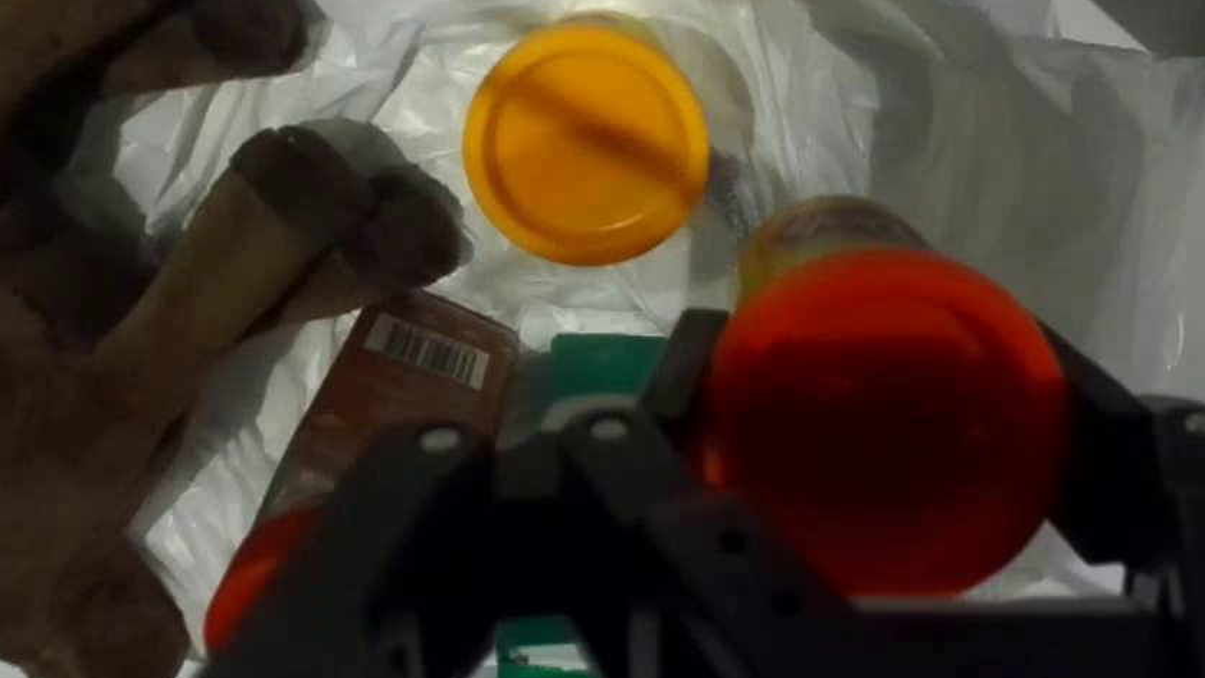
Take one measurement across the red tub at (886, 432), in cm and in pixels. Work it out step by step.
Actual span ≈ 5.1 cm
Opposite edges: (741, 292), (1033, 534)
Span in pixels = √((1033 − 741)² + (534 − 292)²) = 379 px
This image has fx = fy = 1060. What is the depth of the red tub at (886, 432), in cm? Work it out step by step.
Depth = focal length × actual span ÷ span in pixels = 1060 × 5.1 ÷ 379 = 14.3 cm
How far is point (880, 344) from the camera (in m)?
0.141
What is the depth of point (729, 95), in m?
0.262
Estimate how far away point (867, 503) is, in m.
0.142
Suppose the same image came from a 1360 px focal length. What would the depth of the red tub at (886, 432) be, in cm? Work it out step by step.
Depth = focal length × actual span ÷ span in pixels = 1360 × 5.1 ÷ 379 = 18.3 cm
